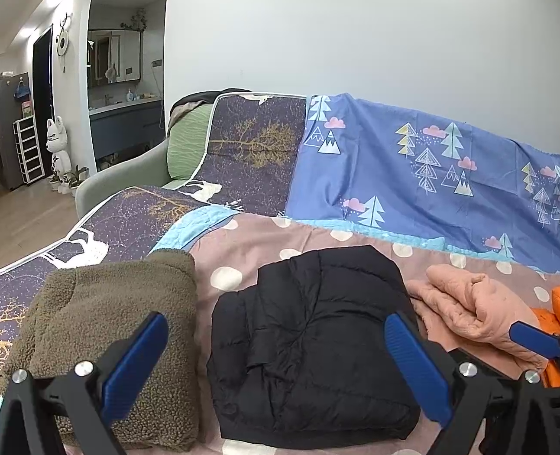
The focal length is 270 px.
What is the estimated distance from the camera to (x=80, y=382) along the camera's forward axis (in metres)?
0.06

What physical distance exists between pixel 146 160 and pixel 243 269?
0.89 meters

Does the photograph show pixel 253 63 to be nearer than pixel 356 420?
No

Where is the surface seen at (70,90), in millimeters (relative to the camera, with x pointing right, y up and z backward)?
(-2041, 1381, -1745)

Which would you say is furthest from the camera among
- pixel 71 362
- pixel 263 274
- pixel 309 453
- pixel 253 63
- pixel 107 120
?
pixel 107 120

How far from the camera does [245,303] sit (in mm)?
379

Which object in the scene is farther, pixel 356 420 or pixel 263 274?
pixel 263 274

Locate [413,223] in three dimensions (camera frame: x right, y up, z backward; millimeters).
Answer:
(479, 19, -872)

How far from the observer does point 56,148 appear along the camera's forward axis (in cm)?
188.3

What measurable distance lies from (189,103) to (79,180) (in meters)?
1.84

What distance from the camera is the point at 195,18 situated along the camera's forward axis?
44.66 inches

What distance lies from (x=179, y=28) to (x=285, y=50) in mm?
736

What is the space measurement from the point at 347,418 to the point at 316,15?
1.38m

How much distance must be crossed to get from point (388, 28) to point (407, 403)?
1.28 meters

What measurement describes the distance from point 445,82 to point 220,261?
3.660 ft

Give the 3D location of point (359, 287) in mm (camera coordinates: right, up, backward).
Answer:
(109, -82, -346)

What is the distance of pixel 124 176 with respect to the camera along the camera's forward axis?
1.01 m

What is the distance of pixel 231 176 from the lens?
1.09 metres

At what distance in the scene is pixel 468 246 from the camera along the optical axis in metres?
0.78

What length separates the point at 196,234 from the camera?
0.61 metres

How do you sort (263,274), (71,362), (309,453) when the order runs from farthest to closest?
1. (263,274)
2. (309,453)
3. (71,362)

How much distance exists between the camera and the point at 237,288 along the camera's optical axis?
53.1cm

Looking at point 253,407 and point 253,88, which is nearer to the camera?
point 253,407
